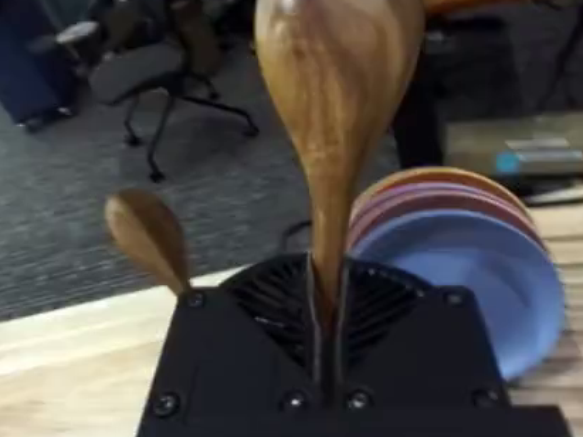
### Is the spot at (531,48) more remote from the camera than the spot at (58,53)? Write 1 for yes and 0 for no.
0

